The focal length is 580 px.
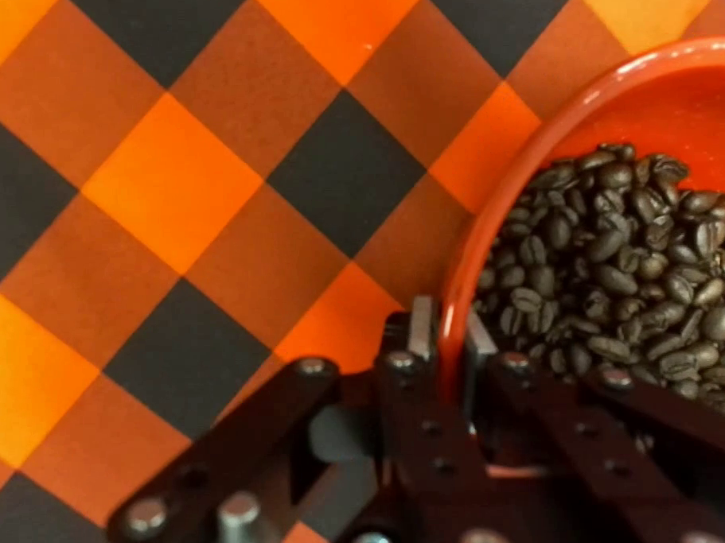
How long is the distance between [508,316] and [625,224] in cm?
4.9

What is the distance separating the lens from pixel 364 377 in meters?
0.13

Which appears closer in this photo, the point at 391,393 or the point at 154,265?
the point at 391,393

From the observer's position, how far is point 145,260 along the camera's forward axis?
0.18m

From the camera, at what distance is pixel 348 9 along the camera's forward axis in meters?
0.18

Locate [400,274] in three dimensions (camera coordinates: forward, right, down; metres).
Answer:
(0.201, 0.013, 0.001)

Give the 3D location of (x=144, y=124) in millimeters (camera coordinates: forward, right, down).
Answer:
(174, -66, -45)

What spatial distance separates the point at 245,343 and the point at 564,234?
11.2cm

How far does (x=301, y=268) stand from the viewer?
0.629 feet

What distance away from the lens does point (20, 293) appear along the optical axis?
172 millimetres

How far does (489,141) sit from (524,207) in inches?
1.01

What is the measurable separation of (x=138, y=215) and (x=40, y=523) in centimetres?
10.5

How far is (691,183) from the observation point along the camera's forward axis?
0.21 metres

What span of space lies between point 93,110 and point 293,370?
0.350 feet

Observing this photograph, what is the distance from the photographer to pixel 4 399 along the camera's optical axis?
0.572 ft

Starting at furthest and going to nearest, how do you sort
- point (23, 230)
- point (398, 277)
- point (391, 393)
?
point (398, 277) → point (23, 230) → point (391, 393)

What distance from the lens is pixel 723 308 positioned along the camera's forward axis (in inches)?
7.96

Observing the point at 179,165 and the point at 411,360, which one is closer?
the point at 411,360

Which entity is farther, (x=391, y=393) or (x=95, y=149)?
(x=95, y=149)

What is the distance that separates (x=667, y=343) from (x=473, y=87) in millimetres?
107

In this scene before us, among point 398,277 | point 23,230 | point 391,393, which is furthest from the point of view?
point 398,277

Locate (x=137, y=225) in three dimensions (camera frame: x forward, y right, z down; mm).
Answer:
(177, -70, -14)

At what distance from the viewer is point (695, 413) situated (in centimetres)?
11.0
